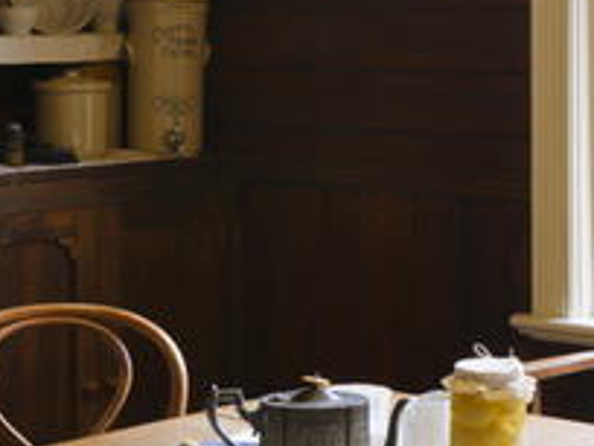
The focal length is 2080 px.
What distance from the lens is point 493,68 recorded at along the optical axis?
3949 mm

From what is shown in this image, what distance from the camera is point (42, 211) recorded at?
13.4 feet

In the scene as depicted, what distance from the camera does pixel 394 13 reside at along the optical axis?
4112 millimetres

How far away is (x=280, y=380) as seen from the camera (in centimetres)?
440

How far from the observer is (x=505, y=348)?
4.00m

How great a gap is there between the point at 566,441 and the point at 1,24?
2045mm

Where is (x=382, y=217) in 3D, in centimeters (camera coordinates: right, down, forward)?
(17, -1, 416)

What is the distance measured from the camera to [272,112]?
4371 millimetres

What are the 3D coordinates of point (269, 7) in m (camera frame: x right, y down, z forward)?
(-0.06, -0.45, 4.35)

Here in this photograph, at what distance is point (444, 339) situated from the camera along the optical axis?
408 centimetres

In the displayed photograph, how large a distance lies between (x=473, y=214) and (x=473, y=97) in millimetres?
226

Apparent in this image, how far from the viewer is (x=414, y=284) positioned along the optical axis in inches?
162

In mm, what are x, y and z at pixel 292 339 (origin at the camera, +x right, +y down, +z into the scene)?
(-6, 243, 4357)

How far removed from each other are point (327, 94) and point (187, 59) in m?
0.32

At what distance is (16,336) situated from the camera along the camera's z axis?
4.13 meters
